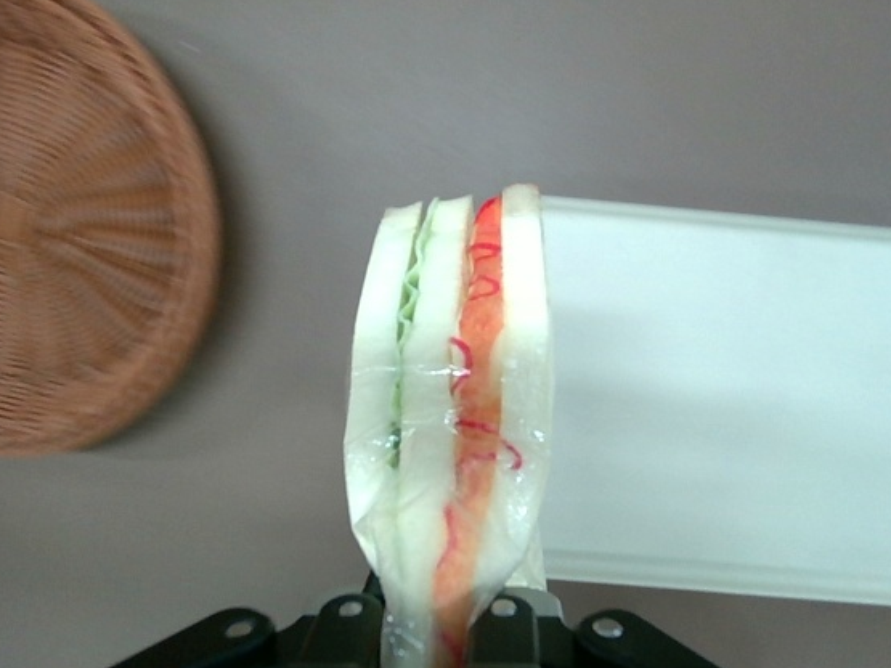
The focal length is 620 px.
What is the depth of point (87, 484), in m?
0.45
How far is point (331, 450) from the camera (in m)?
0.44
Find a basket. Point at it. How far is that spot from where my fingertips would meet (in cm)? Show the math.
Where the fingertips would meet: at (446, 559), depth ≈ 16.3 cm
Basket: at (97, 232), depth ≈ 40.2 cm
Ahead = object depth - fingertip depth = 40.2 - 16.3 = 23.9 cm
Right of the fingertips ≈ -24.5 cm
Down from the fingertips ≈ -13.6 cm
Total distance = √(ahead² + right² + down²) = √(23.9² + (-24.5)² + (-13.6)²) = 36.8 cm
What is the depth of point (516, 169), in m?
0.41
